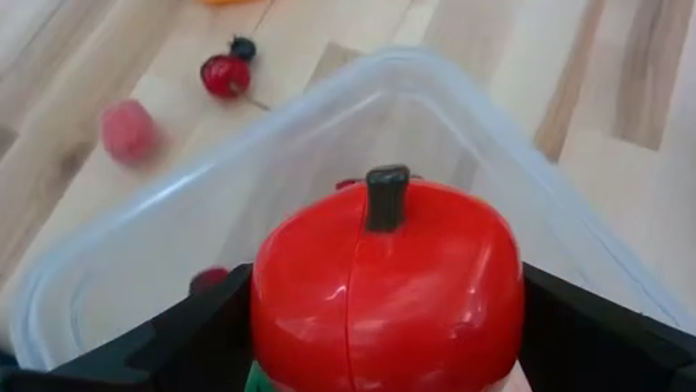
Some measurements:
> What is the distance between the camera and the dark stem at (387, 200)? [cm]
8.3 centimetres
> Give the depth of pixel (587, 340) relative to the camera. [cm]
7.4 centimetres
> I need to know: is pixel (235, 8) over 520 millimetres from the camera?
no
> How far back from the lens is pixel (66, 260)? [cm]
21.0 centimetres
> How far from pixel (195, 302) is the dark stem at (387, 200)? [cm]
4.0 centimetres
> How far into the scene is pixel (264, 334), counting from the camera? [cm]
8.3 centimetres
